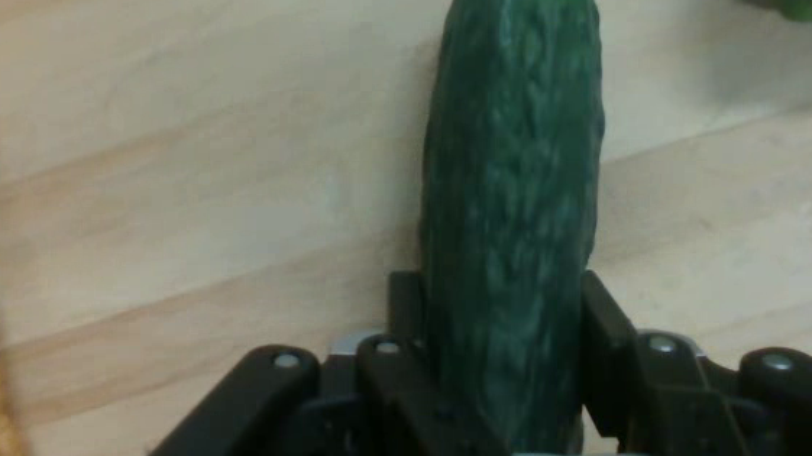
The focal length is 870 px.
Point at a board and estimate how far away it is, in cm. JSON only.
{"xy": [175, 131], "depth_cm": 25.0}
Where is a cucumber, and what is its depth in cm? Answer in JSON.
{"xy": [516, 188], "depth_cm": 15.3}
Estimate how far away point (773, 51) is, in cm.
22.7
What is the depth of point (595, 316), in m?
0.15
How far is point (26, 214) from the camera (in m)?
0.26
